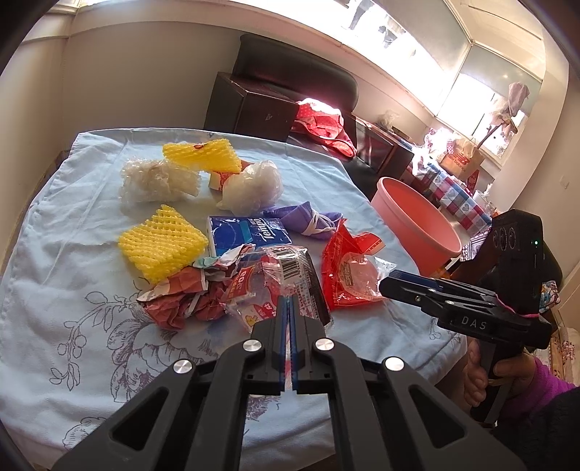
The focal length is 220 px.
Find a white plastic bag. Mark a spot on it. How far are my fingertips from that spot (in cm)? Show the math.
Where the fingertips would meet: pixel (287, 304), depth ≈ 13.1 cm
White plastic bag: pixel (254, 190), depth ≈ 21.7 cm
Ahead = object depth - fingertip depth = 21.7 - 13.1 = 8.6 cm
Right of the fingertips ≈ -3.3 cm
Down from the fingertips ≈ -9.1 cm
Distance = √(ahead² + right² + down²) = √(8.6² + (-3.3)² + (-9.1)²) = 12.9 cm
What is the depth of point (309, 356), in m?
0.075
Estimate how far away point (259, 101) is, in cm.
54.8
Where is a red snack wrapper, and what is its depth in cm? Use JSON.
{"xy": [353, 274], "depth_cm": 22.8}
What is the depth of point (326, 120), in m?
0.954
